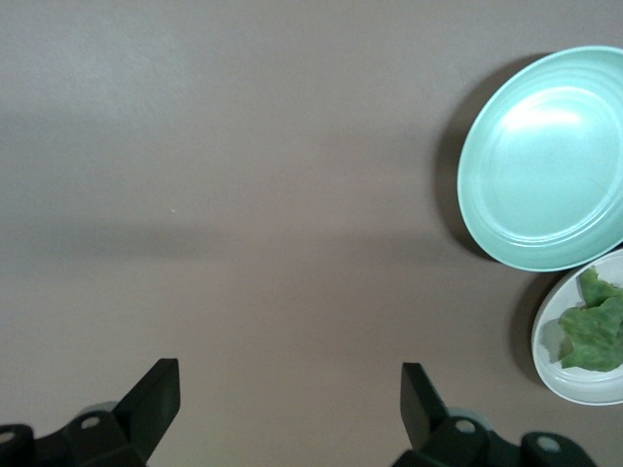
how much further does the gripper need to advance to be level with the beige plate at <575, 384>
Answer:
Roughly 10.1 in
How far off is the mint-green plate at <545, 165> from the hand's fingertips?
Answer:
Roughly 12.7 in
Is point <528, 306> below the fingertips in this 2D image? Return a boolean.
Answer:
False
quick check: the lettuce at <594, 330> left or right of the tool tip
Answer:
Right
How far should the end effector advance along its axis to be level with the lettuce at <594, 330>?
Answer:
Roughly 9.1 in
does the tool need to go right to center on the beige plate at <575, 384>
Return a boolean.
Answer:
True
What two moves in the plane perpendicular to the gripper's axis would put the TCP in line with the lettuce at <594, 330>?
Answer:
12.2 in right, 2.3 in down
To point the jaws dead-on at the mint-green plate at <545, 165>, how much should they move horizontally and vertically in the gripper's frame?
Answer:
8.9 in right, 4.4 in up
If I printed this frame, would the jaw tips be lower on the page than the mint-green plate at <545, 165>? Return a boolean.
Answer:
True
